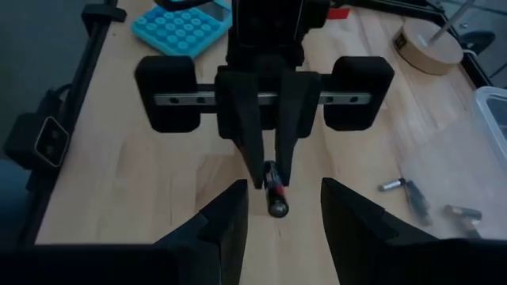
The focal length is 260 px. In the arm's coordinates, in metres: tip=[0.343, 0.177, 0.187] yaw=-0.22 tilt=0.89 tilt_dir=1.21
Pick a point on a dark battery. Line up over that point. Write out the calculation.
Dark battery: at (274, 194)
Going straight down, the gripper lands at: (276, 194)
Offset right in the image ≈ 0.000 m
Offset up in the image ≈ 0.000 m
Image right, in the arm's axes = (cos(yaw), sin(yaw)) = (cos(-0.22), sin(-0.22)) = (0.976, -0.218)
Image up, in the arm's axes = (-sin(yaw), cos(yaw)) = (0.218, 0.976)
Move = offset right × image right + offset up × image up = 0.000 × (0.976, -0.218) + 0.000 × (0.218, 0.976) = (0.000, 0.000) m
New position = tip + move = (0.343, 0.177) + (0.000, 0.000) = (0.343, 0.177) m
Length of the move = √(0.000² + 0.000²) = 0.000 m
Lined up before the move (within 0.02 m)? 0.000 < 0.02, so yes
